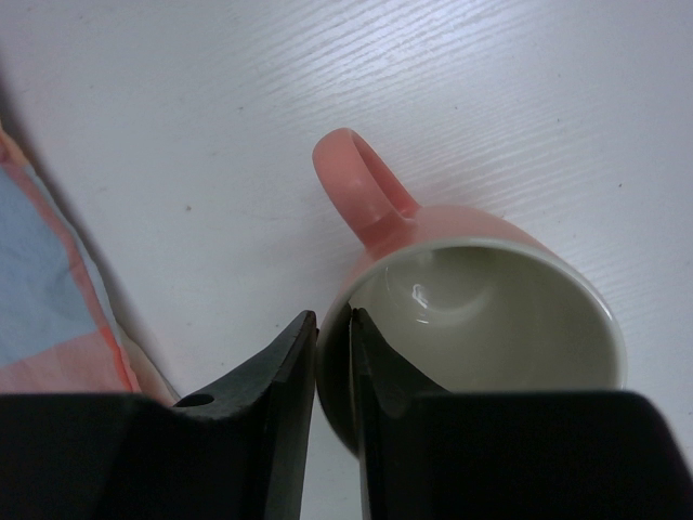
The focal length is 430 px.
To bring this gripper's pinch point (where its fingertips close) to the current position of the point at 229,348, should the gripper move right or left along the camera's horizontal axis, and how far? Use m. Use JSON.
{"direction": "left", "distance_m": 0.061}

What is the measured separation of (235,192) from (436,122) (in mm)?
101

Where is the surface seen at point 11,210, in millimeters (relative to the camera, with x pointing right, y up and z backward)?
(-159, 25, -199)

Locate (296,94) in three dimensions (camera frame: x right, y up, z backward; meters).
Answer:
(-0.024, 0.077, -0.195)

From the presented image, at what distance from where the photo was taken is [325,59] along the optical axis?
0.190m

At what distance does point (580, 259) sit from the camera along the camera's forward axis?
206 mm

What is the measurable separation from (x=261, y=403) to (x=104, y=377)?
0.602ft

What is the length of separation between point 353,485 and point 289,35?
0.808ft

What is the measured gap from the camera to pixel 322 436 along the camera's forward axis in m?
0.248

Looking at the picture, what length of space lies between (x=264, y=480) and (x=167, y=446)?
0.028 m

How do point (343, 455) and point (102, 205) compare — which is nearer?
point (102, 205)

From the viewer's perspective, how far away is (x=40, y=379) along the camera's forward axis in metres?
0.229

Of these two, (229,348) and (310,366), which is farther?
(229,348)

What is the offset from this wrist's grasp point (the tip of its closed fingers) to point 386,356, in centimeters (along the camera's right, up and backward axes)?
(1.4, -0.2, 5.1)

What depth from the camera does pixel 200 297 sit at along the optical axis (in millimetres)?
229

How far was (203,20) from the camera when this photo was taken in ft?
0.622

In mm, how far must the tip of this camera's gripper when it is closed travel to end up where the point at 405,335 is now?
46

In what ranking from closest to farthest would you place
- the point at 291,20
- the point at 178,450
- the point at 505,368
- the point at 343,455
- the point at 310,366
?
the point at 178,450, the point at 310,366, the point at 505,368, the point at 291,20, the point at 343,455

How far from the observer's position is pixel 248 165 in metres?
0.207

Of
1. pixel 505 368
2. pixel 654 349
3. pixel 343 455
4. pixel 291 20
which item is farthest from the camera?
pixel 343 455

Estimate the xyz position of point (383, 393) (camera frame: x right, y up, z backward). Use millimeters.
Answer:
(6, -23, -76)

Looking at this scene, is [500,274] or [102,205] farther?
[102,205]

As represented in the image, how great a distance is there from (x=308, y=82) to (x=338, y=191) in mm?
100

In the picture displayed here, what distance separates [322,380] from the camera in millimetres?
120

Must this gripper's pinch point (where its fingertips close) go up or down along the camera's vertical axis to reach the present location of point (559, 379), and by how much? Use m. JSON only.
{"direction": "down", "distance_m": 0.019}

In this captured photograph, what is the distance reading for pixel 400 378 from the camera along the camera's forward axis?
85 millimetres

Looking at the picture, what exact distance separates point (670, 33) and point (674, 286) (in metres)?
0.113
